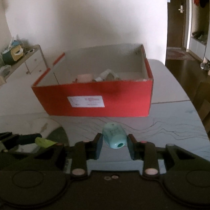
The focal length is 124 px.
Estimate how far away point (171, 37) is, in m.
2.318
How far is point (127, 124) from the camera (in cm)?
28.0
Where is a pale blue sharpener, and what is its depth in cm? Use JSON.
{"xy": [114, 138], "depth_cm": 13.7}
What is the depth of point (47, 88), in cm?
24.3
